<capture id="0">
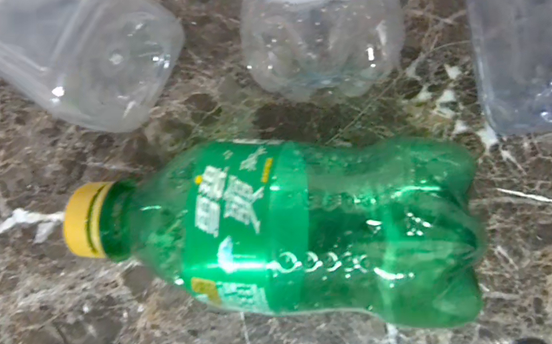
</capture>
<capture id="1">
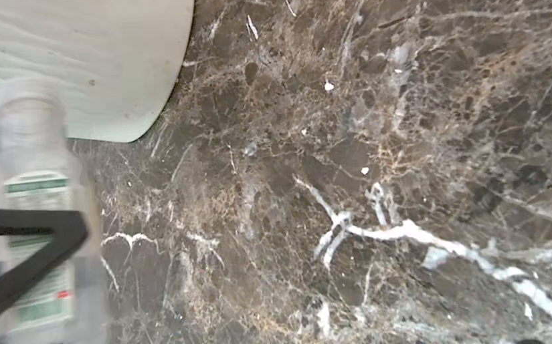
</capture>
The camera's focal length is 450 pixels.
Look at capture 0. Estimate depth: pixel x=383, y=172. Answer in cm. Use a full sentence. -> Seen from the camera, pixel x=383, y=172 lies at a depth of 14.6 cm.
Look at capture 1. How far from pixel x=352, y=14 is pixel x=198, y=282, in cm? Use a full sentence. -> Going straight from pixel x=198, y=282 to pixel x=352, y=14 covers 21.5 cm.
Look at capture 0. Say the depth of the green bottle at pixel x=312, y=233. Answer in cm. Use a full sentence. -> Judging by eye, the green bottle at pixel x=312, y=233 is 14.9 cm from the camera.
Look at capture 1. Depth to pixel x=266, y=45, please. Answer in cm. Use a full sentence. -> Looking through the camera, pixel x=266, y=45 is about 32.0 cm away.
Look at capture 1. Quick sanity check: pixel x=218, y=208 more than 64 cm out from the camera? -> No
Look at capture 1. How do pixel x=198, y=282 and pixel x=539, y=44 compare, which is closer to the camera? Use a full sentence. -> Of pixel x=539, y=44 and pixel x=198, y=282, the one nearer the lens is pixel x=539, y=44.
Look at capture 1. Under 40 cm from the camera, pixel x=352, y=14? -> Yes
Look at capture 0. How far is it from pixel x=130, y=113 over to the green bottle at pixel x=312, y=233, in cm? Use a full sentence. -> The distance of pixel x=130, y=113 from the green bottle at pixel x=312, y=233 is about 10.1 cm.
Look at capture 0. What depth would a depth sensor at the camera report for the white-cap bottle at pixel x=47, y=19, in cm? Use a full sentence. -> From the lens, the white-cap bottle at pixel x=47, y=19 is about 16.8 cm away.
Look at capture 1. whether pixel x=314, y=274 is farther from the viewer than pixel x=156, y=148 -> No
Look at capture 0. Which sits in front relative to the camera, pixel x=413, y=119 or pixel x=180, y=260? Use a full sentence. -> Between pixel x=413, y=119 and pixel x=180, y=260, the one more in the foreground is pixel x=180, y=260.
